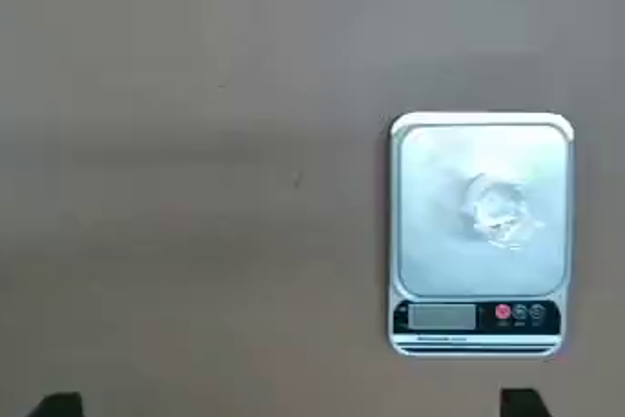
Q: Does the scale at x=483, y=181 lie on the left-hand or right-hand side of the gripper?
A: right
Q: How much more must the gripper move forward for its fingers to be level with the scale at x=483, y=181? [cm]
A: 40.3
